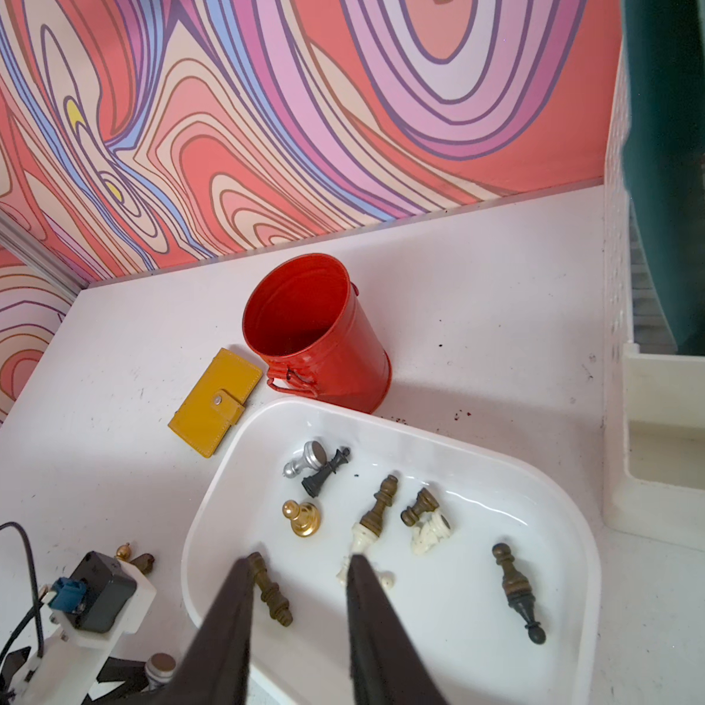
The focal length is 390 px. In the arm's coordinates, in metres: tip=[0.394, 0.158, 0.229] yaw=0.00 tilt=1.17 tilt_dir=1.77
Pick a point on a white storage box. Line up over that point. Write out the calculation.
White storage box: pixel (576, 519)
Where the gripper would land: (446, 645)
Offset right in the picture ≈ 0.085 m
Offset up in the picture ≈ 0.045 m
Picture right, in the arm's axes = (cos(yaw), sin(yaw)) = (cos(0.00), sin(0.00)) = (1.000, 0.000)
Picture up, in the arm's axes = (-sin(yaw), cos(yaw)) = (0.000, 1.000)
Move = offset right · picture right + offset up · picture up = 0.085 · (1.000, 0.000) + 0.045 · (0.000, 1.000) = (0.085, 0.045) m
New position = tip + move = (0.394, 0.158) + (0.085, 0.045) = (0.479, 0.203) m
Length of the move = √(0.085² + 0.045²) = 0.096 m
Lined up before moving (within 0.02 m)? 0.096 ≥ 0.02, so no
